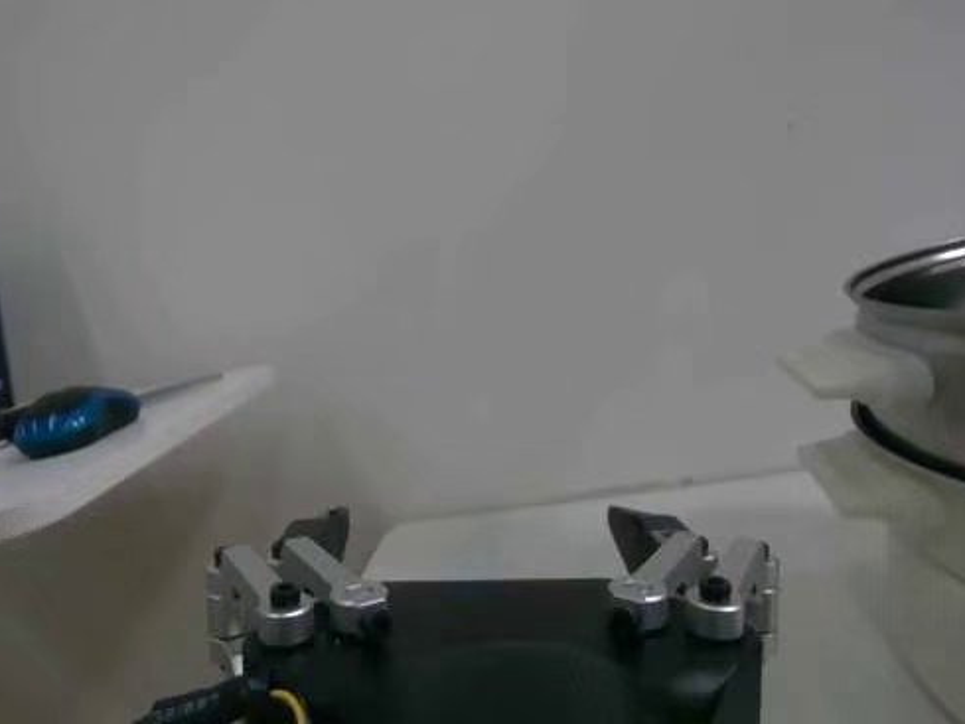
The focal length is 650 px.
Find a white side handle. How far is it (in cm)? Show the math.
Pixel: (845, 367)
Edges: (787, 356), (933, 379)
Span in pixels = sqrt((933 - 787)^2 + (379 - 356)^2) = 148 px
True span: about 7.3 cm
Distance from the camera = focal length * true span / span in pixels = 650 * 7.3 / 148 = 32.1 cm
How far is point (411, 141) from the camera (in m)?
0.650
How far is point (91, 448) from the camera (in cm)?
42.4
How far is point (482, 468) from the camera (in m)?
0.716
